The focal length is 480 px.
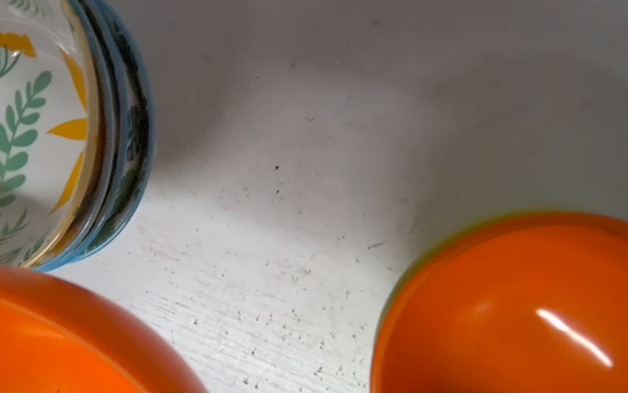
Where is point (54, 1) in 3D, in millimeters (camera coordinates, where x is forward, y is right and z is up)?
(185, -101, 69)

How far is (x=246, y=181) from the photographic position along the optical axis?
24.6 cm

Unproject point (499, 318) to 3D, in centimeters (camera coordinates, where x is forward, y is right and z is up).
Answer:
(21.1, 7.7, -4.9)

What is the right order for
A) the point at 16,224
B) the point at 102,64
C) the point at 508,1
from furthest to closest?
the point at 508,1
the point at 16,224
the point at 102,64

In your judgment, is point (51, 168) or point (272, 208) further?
point (272, 208)

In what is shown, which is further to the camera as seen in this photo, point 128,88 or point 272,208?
point 272,208

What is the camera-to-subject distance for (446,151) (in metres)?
0.23

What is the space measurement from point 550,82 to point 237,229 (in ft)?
0.49

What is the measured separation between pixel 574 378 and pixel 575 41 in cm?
12.8

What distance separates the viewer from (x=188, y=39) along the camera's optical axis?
247 mm

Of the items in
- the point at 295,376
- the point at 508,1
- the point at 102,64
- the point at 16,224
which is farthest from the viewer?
the point at 295,376

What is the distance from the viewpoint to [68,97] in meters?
0.20

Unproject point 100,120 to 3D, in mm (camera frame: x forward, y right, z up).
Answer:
(167, -76, 25)

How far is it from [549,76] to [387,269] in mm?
100

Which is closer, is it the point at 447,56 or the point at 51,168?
the point at 51,168

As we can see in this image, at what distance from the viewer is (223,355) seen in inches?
9.98

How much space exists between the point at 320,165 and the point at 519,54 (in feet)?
0.30

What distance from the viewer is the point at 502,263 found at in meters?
0.20

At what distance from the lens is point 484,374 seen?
0.21 m

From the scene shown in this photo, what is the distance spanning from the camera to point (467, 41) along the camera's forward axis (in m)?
0.23

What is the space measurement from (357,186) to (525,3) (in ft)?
0.31

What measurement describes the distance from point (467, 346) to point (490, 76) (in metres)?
0.11

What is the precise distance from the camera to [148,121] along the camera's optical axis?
20.0 cm
